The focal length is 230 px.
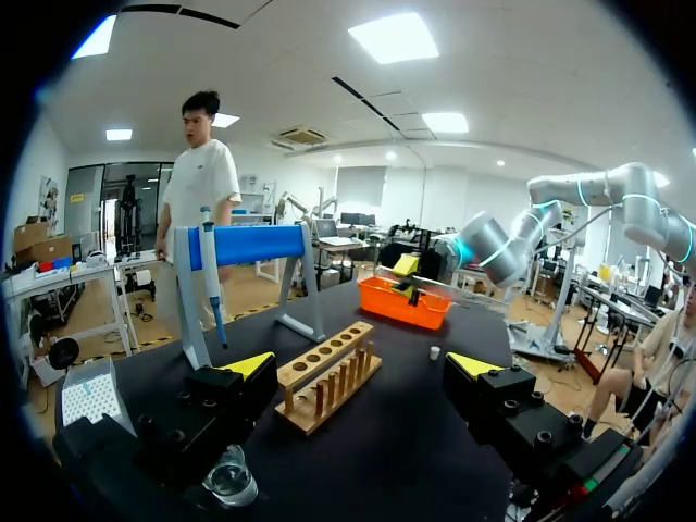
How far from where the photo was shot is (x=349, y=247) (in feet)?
8.09

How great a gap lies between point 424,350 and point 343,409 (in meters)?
0.28

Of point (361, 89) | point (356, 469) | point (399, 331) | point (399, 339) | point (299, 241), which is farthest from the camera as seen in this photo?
point (361, 89)

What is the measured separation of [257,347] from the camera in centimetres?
46.6

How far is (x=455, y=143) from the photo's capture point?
3.22m

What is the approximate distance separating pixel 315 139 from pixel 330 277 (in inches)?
116.38

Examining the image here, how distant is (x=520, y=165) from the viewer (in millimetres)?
3268

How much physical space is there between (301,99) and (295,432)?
10.911 ft

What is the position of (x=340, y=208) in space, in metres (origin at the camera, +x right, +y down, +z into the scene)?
(-0.541, -1.843, 6.429)

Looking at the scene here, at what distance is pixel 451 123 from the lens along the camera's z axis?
254.5 centimetres

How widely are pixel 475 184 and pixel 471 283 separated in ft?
7.76

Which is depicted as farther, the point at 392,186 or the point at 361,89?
the point at 392,186

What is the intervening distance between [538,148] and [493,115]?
121.5 centimetres

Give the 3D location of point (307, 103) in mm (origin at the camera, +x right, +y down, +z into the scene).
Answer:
(-719, -2307, 2477)

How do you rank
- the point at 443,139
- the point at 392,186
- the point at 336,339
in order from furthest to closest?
the point at 392,186 → the point at 443,139 → the point at 336,339

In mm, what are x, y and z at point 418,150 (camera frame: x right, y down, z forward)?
(1145, -2402, 3992)

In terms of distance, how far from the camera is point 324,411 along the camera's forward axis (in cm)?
30.5

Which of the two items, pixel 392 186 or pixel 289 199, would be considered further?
pixel 392 186

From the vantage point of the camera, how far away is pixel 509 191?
4144 millimetres

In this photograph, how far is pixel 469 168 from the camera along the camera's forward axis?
4.42 m

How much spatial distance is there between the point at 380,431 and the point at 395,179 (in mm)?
5889

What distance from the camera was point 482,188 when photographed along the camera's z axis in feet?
14.62

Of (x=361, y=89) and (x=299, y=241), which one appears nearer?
(x=299, y=241)
